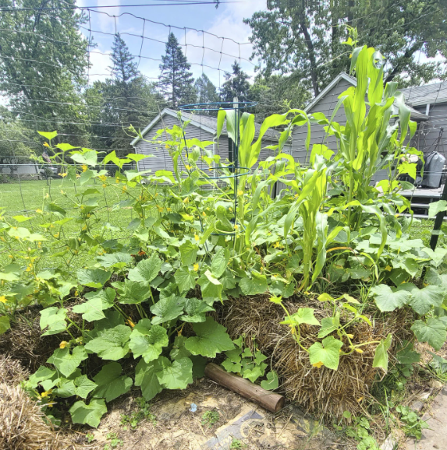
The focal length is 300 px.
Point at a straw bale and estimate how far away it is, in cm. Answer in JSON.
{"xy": [296, 360], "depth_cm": 139.0}
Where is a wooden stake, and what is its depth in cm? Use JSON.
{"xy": [245, 388], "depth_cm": 146.9}
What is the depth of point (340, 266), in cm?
154.1
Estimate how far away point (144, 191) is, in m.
1.636
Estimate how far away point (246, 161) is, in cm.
153.3
